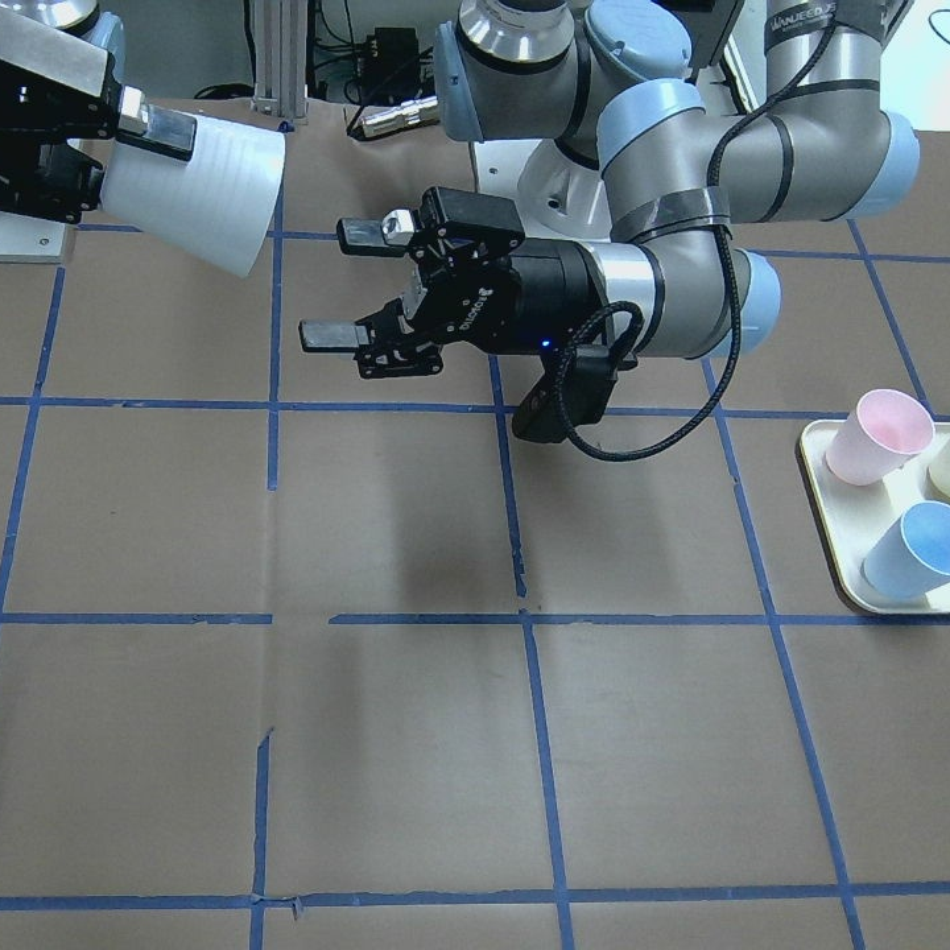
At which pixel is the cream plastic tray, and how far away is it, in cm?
(903, 542), 84.7 cm
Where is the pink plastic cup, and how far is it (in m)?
(886, 429), 0.938 m
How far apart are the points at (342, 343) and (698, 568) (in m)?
0.492
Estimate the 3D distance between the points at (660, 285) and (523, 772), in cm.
43.0
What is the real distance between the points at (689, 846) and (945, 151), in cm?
100.7
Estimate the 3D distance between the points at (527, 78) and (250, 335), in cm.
38.5
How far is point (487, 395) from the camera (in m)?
0.989
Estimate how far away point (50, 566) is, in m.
0.867
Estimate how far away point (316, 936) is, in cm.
71.7
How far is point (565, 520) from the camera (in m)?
0.915
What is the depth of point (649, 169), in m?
0.628
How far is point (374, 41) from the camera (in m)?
2.266
